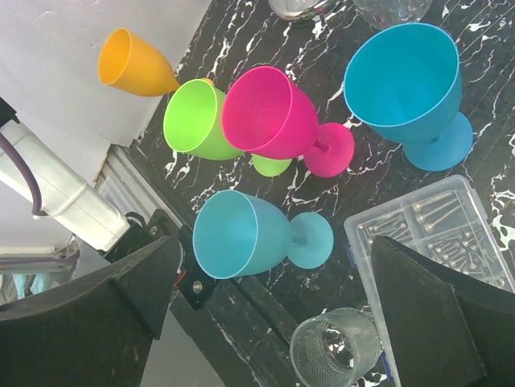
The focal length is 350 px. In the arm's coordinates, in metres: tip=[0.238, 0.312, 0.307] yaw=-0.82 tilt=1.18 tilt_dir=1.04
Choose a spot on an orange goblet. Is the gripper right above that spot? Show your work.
Orange goblet: pixel (134, 65)
Spot straight below the gripper: (422, 260)
Gap right in the picture ≈ -0.316 m
Gap up in the picture ≈ 0.266 m
Picture right, in the arm's axes = (cos(yaw), sin(yaw)) = (cos(-0.82), sin(-0.82)) = (0.682, -0.731)
Picture up, in the arm's axes = (-sin(yaw), cos(yaw)) = (0.731, 0.682)
Move = gap right * picture right + gap up * picture up = -0.316 * (0.682, -0.731) + 0.266 * (0.731, 0.682) = (-0.021, 0.412) m
New position = tip + move = (0.238, 0.312) + (-0.021, 0.412) = (0.217, 0.724) m
Length of the move = sqrt((-0.021)^2 + 0.412^2) = 0.413 m
Lined up (within 0.02 m)? 0.413 >= 0.02, so no
